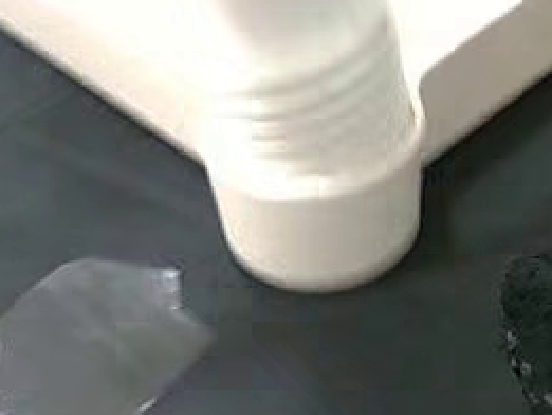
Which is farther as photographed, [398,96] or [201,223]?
[201,223]

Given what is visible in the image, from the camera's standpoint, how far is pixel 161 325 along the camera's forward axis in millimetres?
193

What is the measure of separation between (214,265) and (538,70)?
0.097 metres

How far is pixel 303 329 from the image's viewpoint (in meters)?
0.188

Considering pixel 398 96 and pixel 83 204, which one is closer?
pixel 398 96

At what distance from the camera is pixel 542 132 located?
223mm

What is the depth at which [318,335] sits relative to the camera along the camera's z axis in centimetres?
18.7

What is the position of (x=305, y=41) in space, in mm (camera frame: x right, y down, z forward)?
(5, -30, 154)

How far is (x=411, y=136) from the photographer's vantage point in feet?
0.573

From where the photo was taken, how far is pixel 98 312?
0.197 meters

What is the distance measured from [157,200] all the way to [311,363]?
0.222 feet

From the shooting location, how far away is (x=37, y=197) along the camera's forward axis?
0.763 ft

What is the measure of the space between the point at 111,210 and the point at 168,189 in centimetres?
1.6

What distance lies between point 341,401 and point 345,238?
1.31 inches

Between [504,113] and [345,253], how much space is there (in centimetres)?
7.3

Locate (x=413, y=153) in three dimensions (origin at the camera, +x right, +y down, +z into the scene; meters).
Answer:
(0.027, -0.011, 0.174)

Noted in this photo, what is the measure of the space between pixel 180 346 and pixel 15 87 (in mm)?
132

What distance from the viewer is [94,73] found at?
0.265 m

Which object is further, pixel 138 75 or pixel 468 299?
pixel 138 75

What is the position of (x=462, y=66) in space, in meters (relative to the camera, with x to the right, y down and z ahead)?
(0.042, -0.032, 0.198)

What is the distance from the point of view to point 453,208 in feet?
0.682
